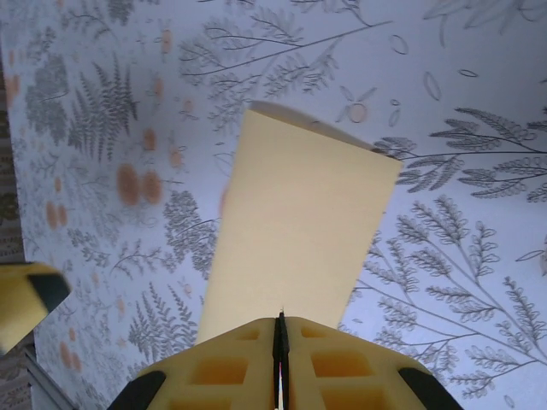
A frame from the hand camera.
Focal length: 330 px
The camera is separated from pixel 497,278 by 13.3 centimetres.
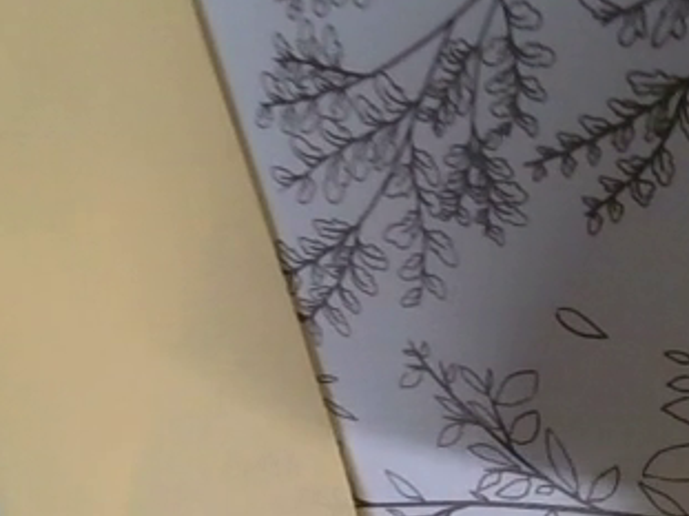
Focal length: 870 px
The camera is separated from pixel 5,293 by 15.5 centimetres.
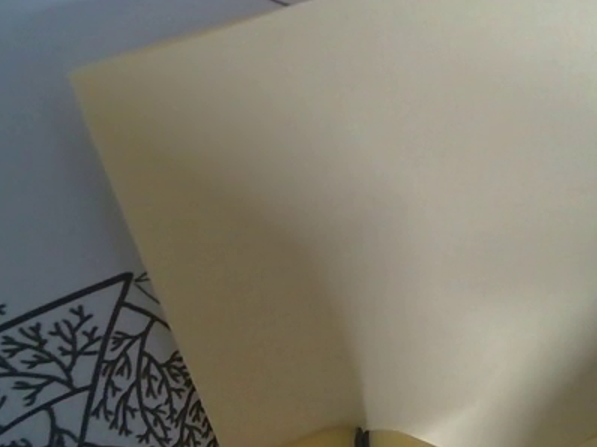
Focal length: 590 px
The camera is separated from pixel 87,312 by 7.0 centimetres.
